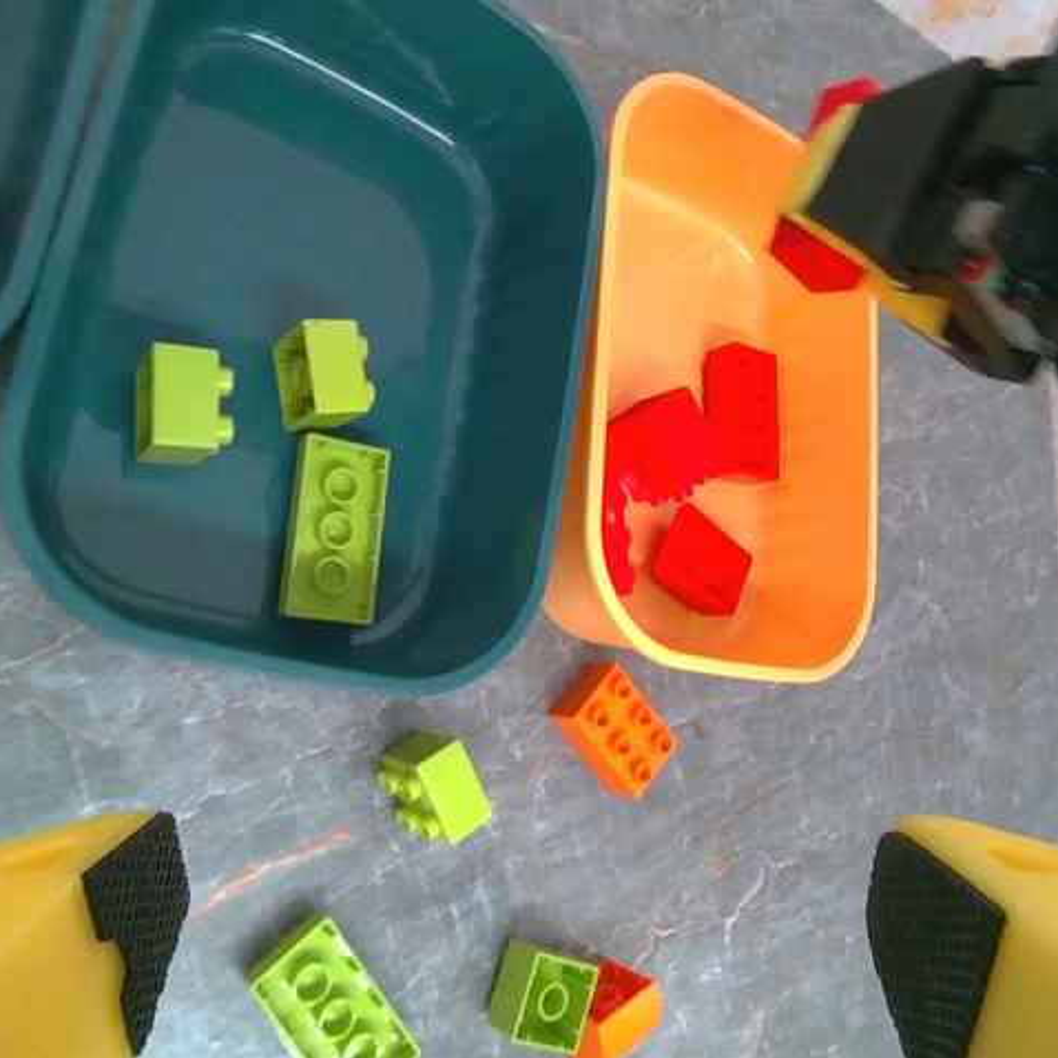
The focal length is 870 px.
Does the orange brick at (616, 727) measure wider than 6 centimetres across?
A: Yes
B: No
Answer: B: No
please estimate depth for the orange brick at (616, 727)
A: 36 centimetres
B: 82 centimetres
C: 54 centimetres
D: 24 centimetres
Answer: A: 36 centimetres
Please determine how far apart the long lime brick at (335, 994) and the orange wedge at (627, 1019) are.
A: 12 centimetres
B: 25 centimetres
Answer: A: 12 centimetres
How far does the orange wedge lie from the point of view of this shot?
A: 33 centimetres
B: 17 centimetres
C: 9 centimetres
Answer: A: 33 centimetres
